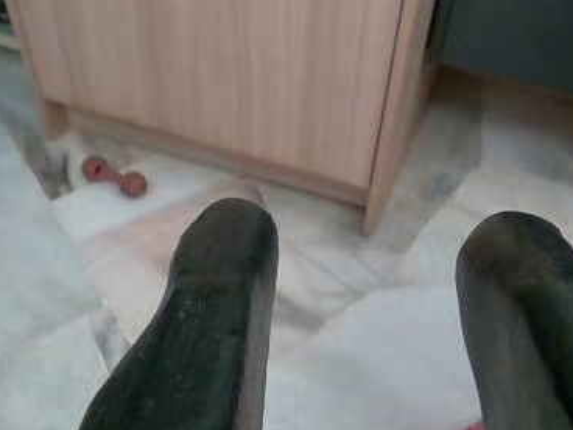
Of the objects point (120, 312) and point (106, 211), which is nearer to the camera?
point (120, 312)

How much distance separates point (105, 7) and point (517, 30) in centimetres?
54.2

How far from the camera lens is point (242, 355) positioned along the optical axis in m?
0.066

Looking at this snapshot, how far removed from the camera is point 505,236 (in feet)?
0.305

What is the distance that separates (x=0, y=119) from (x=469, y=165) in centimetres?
79.5

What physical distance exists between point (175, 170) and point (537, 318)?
3.165 ft

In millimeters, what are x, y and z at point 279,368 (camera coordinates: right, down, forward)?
(-9, 185, 766)

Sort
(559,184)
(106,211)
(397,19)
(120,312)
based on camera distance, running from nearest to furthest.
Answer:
1. (397,19)
2. (120,312)
3. (106,211)
4. (559,184)

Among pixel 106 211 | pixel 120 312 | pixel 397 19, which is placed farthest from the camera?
pixel 106 211

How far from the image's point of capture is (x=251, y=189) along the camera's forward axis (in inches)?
38.93

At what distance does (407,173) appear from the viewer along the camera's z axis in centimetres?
104.8

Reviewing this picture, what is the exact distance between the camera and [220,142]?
0.920 m

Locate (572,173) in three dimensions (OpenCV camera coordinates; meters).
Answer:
(0.498, -0.072, 1.080)

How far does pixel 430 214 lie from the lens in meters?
0.981

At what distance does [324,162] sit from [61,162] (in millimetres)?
427

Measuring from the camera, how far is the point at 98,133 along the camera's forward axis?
1.053m

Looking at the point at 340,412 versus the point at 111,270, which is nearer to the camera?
the point at 340,412

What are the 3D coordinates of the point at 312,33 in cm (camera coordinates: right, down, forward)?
(3.0, -21.5, 75.3)

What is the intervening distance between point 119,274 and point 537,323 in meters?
0.826

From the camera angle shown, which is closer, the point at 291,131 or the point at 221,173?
the point at 291,131

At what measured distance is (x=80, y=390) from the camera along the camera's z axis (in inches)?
29.01

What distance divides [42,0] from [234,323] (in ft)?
3.011

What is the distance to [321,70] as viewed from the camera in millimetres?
782
